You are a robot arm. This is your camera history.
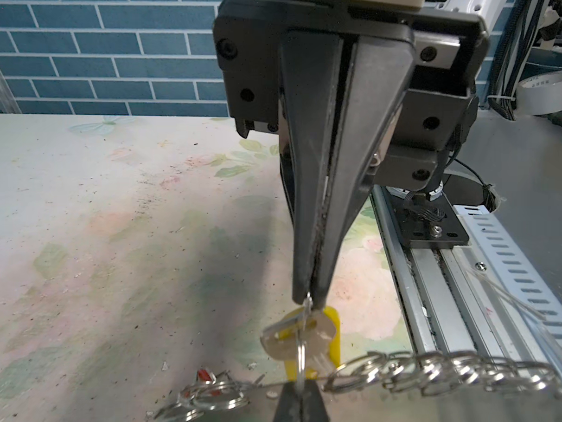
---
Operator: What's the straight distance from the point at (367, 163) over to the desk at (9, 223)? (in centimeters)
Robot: 43.6
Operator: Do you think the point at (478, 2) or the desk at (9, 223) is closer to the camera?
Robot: point at (478, 2)
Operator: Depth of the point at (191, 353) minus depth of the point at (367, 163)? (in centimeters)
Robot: 14.9
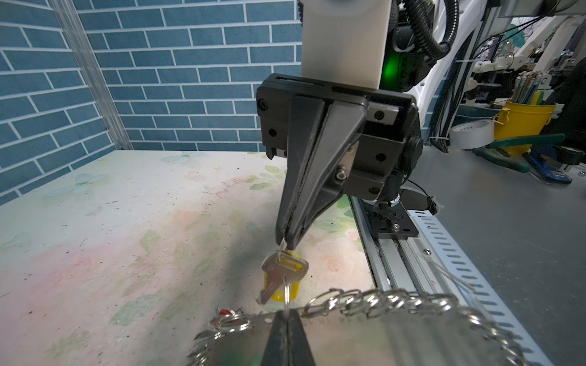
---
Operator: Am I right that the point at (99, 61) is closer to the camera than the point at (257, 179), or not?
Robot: No.
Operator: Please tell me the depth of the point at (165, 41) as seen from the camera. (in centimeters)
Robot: 55.7
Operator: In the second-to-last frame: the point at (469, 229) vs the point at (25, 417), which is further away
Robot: point at (469, 229)
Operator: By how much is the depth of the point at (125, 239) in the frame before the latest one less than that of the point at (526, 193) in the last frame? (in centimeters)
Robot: 6.7
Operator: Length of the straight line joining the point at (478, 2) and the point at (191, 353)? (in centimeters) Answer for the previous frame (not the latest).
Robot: 36.1
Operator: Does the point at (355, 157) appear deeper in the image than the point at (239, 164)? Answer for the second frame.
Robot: No.
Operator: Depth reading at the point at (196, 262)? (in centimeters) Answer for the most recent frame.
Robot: 29.1
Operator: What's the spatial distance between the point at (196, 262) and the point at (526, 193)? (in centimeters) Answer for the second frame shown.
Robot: 62.3
